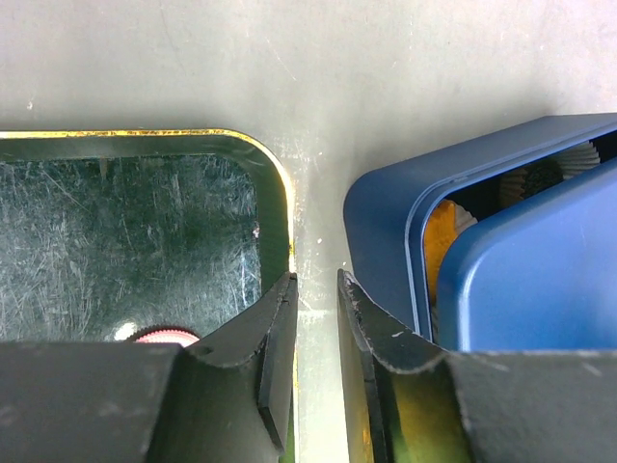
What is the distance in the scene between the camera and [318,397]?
22.3 cm

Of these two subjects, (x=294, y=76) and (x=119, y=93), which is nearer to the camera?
(x=119, y=93)

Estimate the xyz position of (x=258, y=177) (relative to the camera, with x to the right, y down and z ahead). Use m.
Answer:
(-0.024, -0.025, 0.168)

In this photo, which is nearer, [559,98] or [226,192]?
[226,192]

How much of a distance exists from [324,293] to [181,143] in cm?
10.8

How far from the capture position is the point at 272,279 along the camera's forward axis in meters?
0.18

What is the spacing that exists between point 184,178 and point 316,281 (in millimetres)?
87

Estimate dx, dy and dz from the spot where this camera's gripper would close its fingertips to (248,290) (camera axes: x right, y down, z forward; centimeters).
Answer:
(-3.3, 0.9, 3.5)

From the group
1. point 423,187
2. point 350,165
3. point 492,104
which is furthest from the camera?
point 492,104

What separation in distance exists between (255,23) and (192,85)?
3.9 centimetres

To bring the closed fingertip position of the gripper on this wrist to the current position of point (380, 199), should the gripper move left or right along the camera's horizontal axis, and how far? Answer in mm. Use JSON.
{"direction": "right", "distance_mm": 30}

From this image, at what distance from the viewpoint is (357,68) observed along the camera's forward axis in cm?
18.7

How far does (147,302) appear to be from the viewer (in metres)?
0.17

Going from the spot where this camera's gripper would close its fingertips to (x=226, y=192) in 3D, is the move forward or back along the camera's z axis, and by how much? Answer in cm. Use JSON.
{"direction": "forward", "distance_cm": 2.0}

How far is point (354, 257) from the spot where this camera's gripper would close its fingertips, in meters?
0.06

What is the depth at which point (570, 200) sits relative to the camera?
0.539 ft

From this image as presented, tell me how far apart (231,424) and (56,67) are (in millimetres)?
146

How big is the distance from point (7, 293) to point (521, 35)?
296mm

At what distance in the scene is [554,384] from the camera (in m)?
0.03

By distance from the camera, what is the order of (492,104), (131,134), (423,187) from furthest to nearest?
(492,104)
(423,187)
(131,134)

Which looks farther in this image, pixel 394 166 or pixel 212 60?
pixel 394 166

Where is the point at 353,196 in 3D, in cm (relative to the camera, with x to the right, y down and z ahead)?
(2.0, -1.8, 19.3)

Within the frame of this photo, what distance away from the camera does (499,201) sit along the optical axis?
0.24 metres

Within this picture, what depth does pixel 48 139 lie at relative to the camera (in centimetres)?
12.3

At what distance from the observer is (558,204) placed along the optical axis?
161mm

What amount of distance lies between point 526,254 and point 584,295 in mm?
60

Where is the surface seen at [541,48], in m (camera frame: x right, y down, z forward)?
(0.145, -0.117, 0.237)
